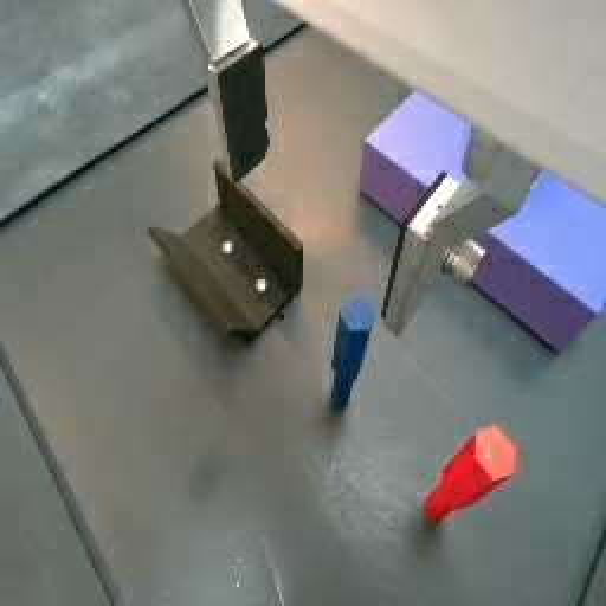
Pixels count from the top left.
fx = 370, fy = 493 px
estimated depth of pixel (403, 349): 13.1 in
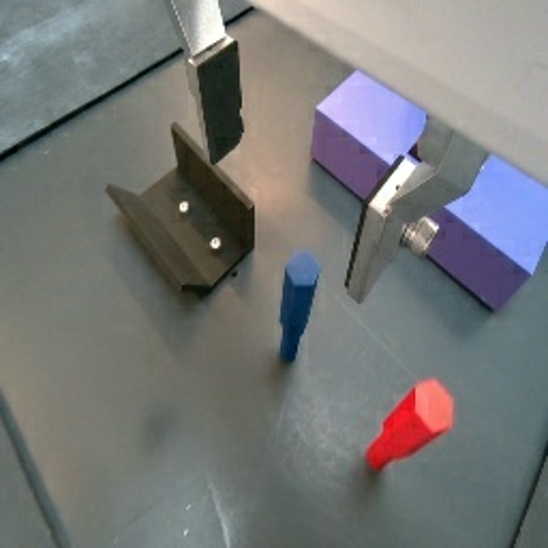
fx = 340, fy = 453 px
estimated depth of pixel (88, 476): 9.8 in
